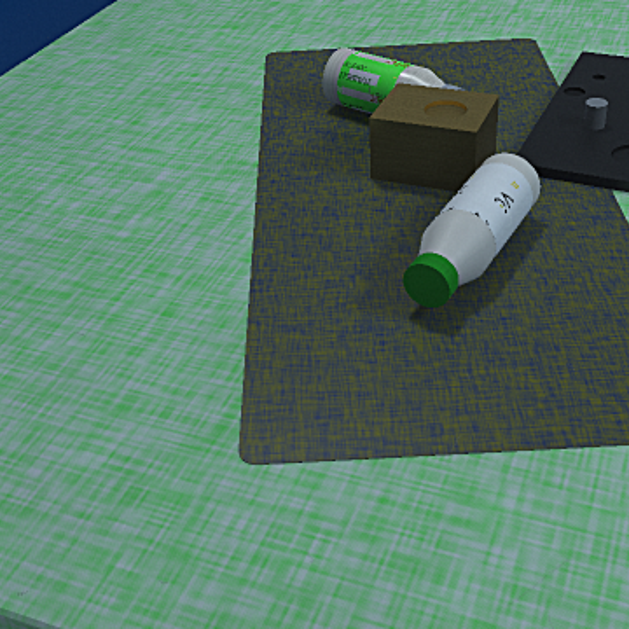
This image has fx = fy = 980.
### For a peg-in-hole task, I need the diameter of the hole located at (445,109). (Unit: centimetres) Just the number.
3.0

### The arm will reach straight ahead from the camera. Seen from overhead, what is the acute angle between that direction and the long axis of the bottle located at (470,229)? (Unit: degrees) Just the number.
33

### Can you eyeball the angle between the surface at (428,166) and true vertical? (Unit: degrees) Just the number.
0

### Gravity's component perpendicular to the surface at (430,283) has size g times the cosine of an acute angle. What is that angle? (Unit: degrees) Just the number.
90

